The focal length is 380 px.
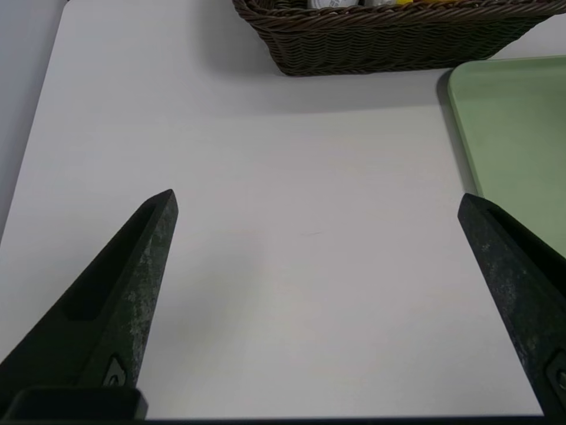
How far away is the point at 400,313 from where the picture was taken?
298mm

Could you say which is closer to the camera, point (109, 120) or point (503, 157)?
point (503, 157)

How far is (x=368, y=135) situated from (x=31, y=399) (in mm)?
352

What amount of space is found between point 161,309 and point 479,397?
0.25 metres

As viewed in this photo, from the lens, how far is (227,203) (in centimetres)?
34.7

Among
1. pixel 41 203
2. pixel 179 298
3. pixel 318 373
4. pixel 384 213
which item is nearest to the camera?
pixel 318 373

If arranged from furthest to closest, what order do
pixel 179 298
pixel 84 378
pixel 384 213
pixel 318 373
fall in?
1. pixel 384 213
2. pixel 179 298
3. pixel 318 373
4. pixel 84 378

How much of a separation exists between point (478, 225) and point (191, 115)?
1.093 ft

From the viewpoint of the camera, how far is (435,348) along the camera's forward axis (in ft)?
0.94

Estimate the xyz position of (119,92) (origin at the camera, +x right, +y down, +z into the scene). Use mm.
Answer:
(-174, -128, 410)

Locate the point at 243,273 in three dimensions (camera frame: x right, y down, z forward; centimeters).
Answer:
(-3.3, 5.1, 31.9)

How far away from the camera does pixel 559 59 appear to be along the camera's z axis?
15.32 inches

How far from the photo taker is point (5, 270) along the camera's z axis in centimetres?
33.0

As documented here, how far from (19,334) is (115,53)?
0.31 m

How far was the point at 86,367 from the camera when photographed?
0.07 metres

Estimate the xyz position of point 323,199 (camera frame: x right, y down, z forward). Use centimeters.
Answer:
(3.7, -1.2, 34.4)

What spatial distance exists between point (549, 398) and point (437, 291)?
0.768 feet

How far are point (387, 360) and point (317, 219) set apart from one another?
0.13 m

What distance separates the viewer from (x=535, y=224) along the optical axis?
1.061 ft

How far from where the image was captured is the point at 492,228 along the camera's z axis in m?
0.10

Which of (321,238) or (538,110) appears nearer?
(321,238)

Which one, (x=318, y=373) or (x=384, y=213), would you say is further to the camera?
(x=384, y=213)

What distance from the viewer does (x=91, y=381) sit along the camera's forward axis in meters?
0.07
